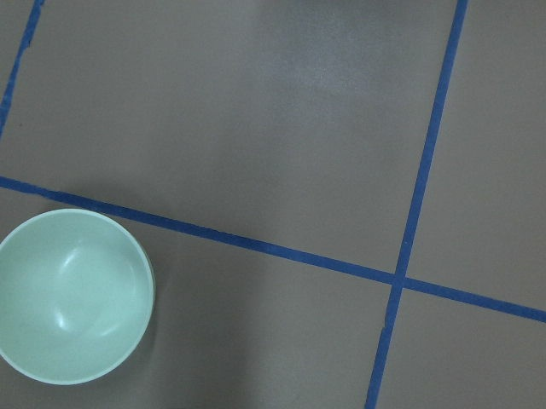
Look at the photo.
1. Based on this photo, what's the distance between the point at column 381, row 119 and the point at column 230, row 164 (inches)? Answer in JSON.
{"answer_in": 5.8}
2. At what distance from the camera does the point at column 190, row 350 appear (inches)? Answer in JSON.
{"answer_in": 13.9}
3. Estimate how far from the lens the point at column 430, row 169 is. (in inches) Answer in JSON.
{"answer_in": 14.4}
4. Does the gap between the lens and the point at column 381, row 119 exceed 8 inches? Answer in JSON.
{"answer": true}
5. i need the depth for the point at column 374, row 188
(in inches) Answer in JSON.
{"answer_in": 14.3}
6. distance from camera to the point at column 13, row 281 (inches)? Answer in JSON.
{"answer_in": 12.8}
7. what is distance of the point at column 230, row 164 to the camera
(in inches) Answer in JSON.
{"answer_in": 14.4}
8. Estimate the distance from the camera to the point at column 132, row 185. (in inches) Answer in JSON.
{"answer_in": 14.4}
